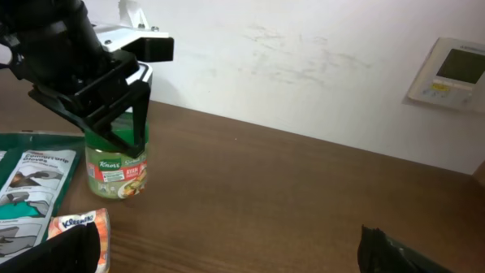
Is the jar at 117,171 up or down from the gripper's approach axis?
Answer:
down
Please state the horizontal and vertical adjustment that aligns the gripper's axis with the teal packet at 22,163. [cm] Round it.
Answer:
26 centimeters left; 9 centimeters down
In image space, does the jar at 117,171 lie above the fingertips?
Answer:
yes
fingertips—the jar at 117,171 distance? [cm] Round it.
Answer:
22 centimeters
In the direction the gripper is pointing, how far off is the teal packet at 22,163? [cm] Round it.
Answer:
22 centimeters
